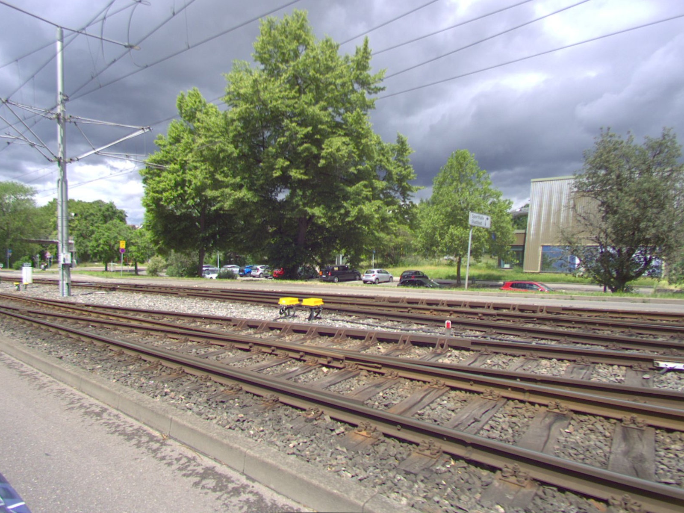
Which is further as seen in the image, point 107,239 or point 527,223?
point 107,239

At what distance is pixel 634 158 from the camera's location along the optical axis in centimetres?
1890

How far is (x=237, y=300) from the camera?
43.7 ft

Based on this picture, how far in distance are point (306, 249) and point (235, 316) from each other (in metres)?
17.0

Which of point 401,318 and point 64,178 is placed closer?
point 401,318

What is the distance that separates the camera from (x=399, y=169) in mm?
25475

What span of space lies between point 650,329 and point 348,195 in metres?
16.3

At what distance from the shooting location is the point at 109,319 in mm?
10332

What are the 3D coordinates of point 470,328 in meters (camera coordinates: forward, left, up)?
(8.05, -2.38, -1.30)

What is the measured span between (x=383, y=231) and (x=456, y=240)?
1281 cm

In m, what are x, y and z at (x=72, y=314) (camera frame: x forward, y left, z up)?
(11.74, 7.66, -1.59)

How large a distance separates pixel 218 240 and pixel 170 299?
17.5m

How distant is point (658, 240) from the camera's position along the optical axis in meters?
19.2

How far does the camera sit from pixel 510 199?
38976 mm

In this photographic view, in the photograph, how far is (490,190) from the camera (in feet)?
128

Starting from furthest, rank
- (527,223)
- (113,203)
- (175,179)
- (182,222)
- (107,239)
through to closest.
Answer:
1. (113,203)
2. (107,239)
3. (527,223)
4. (182,222)
5. (175,179)

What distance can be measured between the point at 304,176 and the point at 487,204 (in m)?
22.3

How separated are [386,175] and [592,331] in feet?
69.1

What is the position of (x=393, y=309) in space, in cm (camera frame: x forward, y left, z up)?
(1077, -127, -130)

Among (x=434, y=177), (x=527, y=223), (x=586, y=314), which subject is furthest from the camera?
(x=527, y=223)

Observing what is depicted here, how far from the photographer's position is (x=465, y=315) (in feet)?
31.4

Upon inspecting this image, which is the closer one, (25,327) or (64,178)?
(25,327)

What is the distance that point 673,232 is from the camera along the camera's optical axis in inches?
712
